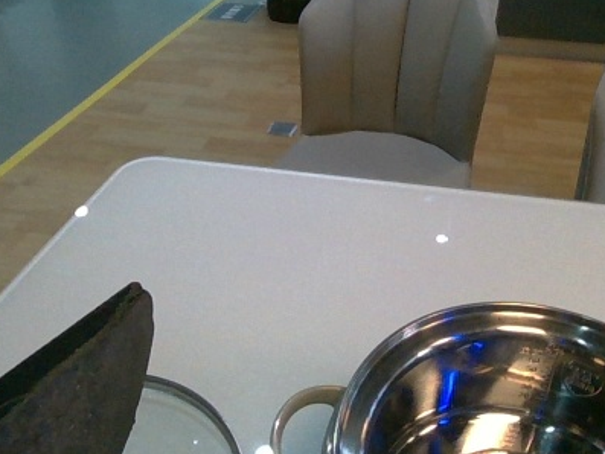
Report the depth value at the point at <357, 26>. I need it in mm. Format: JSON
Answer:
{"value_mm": 1372}
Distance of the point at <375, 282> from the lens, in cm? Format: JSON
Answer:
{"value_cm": 66}
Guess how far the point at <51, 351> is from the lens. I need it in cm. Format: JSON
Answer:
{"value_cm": 8}
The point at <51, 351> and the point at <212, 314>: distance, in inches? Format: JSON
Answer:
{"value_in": 22}
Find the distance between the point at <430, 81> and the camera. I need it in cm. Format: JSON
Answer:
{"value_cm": 139}
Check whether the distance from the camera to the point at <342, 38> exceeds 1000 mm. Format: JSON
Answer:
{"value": true}
